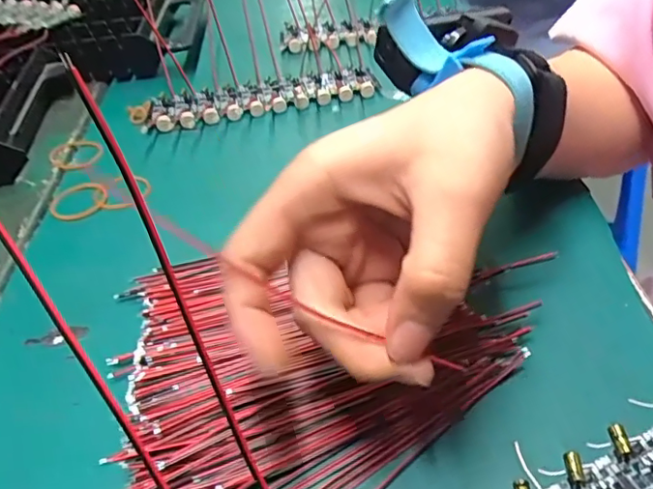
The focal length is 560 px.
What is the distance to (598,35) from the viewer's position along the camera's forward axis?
28.7 cm

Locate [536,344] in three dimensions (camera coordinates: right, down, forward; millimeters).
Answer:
(88, 42, 228)

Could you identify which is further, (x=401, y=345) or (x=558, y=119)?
(x=558, y=119)

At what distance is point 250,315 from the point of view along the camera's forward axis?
0.565 ft

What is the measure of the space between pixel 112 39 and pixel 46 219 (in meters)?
0.178

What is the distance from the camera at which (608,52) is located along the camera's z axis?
0.935 ft

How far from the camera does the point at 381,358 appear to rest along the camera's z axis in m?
0.171

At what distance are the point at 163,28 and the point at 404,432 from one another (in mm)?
483

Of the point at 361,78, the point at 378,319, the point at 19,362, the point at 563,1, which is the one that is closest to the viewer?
the point at 378,319

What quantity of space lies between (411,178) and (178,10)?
44.3 cm

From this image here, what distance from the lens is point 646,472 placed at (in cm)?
13.7

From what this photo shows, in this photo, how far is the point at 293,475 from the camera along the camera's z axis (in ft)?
0.645

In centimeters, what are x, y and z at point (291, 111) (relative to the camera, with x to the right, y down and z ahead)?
(-2.4, -9.4, 39.5)

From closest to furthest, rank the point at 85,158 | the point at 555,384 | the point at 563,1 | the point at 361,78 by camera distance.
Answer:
the point at 555,384
the point at 85,158
the point at 361,78
the point at 563,1

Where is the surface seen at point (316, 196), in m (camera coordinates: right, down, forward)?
(-0.003, -0.015, 0.173)

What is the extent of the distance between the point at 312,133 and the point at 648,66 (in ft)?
0.666

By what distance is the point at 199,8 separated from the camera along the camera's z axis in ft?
1.692

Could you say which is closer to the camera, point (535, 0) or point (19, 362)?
point (19, 362)

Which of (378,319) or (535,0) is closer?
(378,319)

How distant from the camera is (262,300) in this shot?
6.93 inches

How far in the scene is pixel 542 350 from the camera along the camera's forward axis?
0.743ft

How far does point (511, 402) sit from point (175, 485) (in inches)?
4.96

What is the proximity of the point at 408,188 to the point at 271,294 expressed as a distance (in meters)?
0.054
